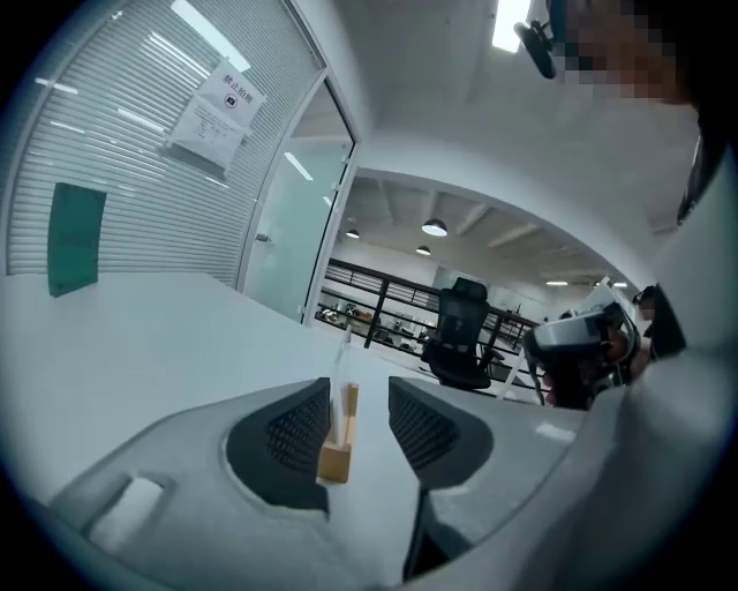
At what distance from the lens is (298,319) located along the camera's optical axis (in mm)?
1917

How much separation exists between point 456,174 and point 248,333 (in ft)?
7.500

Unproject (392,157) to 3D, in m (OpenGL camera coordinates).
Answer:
(0.307, 1.602, -1.747)

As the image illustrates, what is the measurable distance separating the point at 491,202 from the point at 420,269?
3648mm

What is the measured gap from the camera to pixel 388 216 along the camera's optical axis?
509.9 centimetres

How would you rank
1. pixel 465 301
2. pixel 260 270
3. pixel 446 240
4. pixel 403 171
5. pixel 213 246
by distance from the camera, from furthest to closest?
pixel 446 240 → pixel 260 270 → pixel 403 171 → pixel 465 301 → pixel 213 246

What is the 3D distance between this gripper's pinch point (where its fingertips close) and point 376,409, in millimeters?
202

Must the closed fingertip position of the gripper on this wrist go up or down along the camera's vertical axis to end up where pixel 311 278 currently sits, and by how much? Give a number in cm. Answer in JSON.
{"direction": "up", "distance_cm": 20.9}

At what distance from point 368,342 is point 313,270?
105.5 centimetres

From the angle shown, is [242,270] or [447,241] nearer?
[242,270]

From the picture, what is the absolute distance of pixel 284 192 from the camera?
1.824m

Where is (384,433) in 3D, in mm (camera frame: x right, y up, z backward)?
(26, -202, -210)

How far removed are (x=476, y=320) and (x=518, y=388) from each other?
5.249ft

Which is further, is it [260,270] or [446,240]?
[446,240]

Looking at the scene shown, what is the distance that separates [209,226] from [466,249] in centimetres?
595.2

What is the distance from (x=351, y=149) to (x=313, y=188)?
634mm

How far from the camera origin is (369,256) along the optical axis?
216.35 inches

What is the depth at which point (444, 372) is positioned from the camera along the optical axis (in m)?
1.115

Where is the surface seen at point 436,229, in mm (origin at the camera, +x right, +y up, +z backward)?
(1369, 1255, -3176)

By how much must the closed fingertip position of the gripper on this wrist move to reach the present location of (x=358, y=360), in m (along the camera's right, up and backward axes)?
(-0.029, -0.110, -0.292)

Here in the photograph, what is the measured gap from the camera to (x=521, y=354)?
4.752 feet

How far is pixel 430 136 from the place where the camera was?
1640 mm

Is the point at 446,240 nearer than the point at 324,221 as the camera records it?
No

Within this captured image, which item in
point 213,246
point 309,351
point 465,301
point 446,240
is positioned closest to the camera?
point 309,351

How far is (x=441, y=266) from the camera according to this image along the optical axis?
5153 millimetres

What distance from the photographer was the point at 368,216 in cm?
517.9

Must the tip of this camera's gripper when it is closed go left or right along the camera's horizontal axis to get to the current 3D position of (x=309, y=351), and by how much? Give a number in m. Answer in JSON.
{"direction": "left", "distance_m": 0.138}
